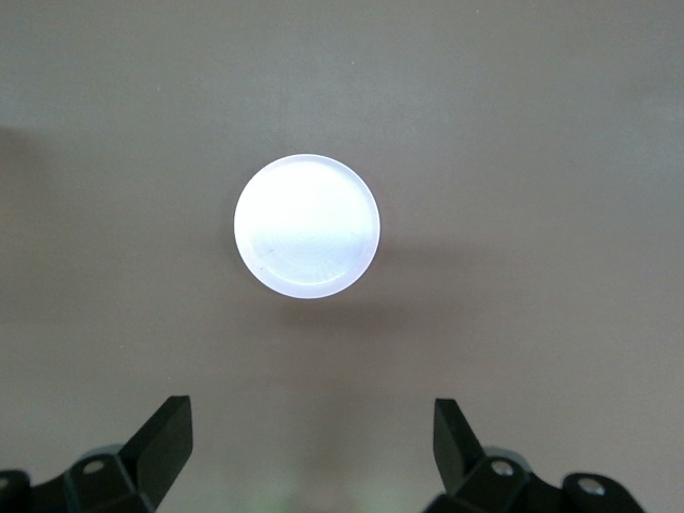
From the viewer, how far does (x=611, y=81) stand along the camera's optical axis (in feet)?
1.685

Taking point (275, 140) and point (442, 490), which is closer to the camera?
point (275, 140)

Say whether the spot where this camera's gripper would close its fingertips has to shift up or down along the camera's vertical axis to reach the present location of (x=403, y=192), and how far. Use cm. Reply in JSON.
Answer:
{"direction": "up", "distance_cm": 14.4}

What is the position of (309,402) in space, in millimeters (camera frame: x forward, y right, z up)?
(595, -51, -208)

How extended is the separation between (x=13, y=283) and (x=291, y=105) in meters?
0.444

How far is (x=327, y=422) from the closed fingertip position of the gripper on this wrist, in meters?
0.474

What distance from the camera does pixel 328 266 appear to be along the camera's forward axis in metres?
0.552

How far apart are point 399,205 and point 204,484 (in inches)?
19.91

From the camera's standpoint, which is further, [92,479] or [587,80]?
[587,80]

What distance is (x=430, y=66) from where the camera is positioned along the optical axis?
1.662ft

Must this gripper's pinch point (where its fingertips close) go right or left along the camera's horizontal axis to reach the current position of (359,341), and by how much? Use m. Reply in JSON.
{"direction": "right", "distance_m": 0.032}

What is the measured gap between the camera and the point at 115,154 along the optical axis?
522mm

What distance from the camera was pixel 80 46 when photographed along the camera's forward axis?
496 mm

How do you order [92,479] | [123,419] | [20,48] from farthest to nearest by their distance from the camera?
[123,419] → [20,48] → [92,479]

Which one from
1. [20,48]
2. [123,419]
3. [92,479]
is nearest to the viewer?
[92,479]

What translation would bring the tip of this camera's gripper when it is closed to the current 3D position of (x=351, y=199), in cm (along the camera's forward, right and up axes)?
(37.0, 1.9, 13.6)

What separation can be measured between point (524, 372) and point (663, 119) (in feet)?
1.243

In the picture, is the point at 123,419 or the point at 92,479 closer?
the point at 92,479

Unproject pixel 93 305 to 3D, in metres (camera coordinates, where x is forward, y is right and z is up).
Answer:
(0.561, -0.343, -0.064)

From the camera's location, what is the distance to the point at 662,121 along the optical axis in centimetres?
52.4

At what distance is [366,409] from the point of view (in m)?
0.599

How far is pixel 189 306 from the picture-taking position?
0.564 m

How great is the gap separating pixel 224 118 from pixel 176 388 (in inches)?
14.95

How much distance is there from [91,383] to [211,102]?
1.400 ft

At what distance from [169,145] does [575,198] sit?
53.1 cm

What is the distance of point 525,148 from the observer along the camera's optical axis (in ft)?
1.732

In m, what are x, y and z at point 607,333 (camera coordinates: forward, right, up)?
(0.581, 0.373, -0.107)
